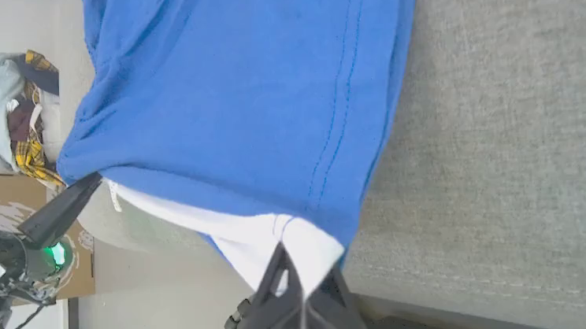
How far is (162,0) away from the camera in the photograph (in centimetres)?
28.5

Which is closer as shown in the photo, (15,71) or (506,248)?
(506,248)

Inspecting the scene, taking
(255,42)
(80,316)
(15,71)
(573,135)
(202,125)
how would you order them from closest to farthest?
1. (573,135)
2. (255,42)
3. (202,125)
4. (15,71)
5. (80,316)

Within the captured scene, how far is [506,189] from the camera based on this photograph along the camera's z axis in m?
0.129

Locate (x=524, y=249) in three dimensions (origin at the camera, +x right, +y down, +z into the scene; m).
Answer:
(0.076, 0.028, 0.125)

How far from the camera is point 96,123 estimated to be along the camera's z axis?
1.097 feet

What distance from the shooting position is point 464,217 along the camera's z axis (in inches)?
5.47

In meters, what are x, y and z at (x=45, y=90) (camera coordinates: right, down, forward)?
(-0.943, -0.282, 1.502)

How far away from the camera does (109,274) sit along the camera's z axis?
1.632 meters

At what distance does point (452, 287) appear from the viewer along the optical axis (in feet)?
0.474

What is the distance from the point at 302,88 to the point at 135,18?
0.613 ft

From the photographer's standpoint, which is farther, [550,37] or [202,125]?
[202,125]

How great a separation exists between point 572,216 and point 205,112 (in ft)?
0.634

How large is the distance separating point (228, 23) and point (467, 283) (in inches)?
7.48

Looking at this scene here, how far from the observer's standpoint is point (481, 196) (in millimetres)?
135

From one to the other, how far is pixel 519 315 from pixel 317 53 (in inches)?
5.27

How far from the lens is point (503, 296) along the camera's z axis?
0.433ft
